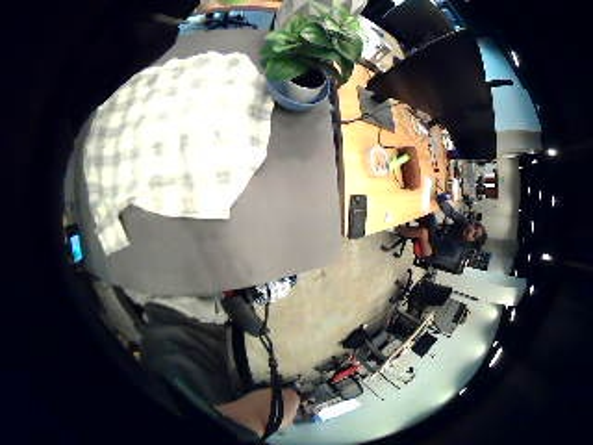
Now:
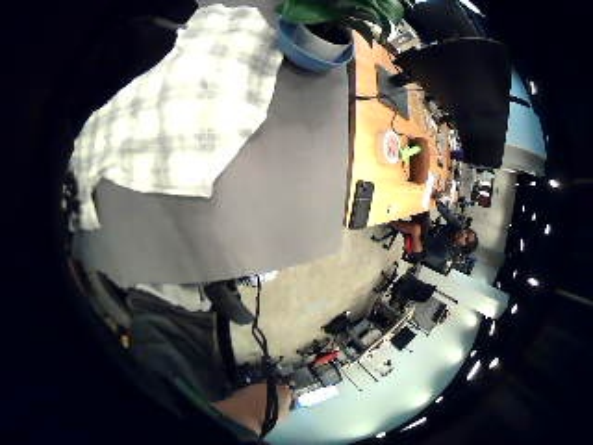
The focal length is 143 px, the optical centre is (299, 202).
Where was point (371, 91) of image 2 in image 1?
[354, 114]
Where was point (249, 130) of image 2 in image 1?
[254, 166]
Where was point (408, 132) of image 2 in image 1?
[396, 143]
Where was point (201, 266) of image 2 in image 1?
[220, 276]
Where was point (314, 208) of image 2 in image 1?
[312, 223]
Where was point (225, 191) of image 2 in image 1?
[239, 214]
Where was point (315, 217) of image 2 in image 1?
[314, 230]
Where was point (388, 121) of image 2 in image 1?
[374, 137]
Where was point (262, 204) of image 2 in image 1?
[268, 223]
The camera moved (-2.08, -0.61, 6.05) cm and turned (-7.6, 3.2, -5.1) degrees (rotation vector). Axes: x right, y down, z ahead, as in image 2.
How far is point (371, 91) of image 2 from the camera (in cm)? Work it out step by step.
In image 1: (354, 114)
Lens distortion: too large to triangulate
Estimated depth ≈ 33.2 cm
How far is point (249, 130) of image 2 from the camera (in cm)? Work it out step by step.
In image 1: (254, 166)
Lens distortion: too large to triangulate
Estimated depth ≈ 20.1 cm
